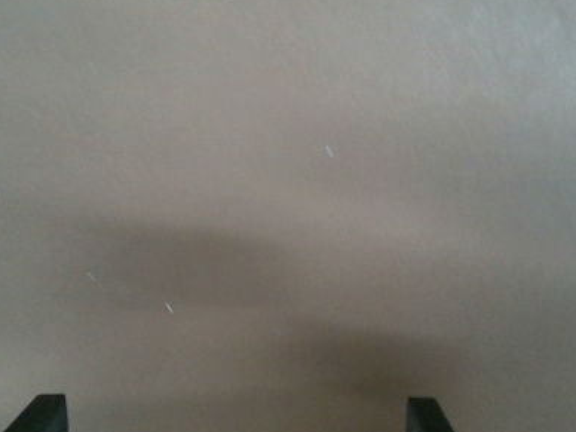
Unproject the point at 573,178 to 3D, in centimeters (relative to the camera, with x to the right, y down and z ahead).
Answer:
(12.0, -1.6, 24.5)

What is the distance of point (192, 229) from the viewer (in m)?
0.239

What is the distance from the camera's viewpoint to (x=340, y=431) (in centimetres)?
27.6

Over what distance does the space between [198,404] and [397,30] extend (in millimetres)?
184

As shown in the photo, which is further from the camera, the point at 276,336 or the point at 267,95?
the point at 276,336

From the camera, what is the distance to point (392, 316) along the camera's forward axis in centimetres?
25.8

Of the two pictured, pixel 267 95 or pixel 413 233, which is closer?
pixel 267 95

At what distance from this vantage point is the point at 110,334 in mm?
251

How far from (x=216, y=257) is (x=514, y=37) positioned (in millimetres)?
148

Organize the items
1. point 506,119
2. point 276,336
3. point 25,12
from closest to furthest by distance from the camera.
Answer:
point 25,12
point 506,119
point 276,336

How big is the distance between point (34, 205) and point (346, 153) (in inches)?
5.04

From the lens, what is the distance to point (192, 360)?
25.8 centimetres

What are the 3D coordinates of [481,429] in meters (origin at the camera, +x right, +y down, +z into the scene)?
(0.094, 0.104, 0.282)

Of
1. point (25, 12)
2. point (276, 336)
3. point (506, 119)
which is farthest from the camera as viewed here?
point (276, 336)

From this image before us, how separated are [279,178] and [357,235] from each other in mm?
41

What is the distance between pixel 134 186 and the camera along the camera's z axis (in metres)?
0.231

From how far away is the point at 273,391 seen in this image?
0.872 feet

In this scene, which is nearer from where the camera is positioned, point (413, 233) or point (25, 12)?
point (25, 12)

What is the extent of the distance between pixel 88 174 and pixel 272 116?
7.7cm

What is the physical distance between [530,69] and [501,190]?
50mm

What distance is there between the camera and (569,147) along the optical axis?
240 mm

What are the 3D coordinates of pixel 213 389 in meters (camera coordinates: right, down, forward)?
(-0.034, 0.079, 0.263)

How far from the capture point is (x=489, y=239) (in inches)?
9.85
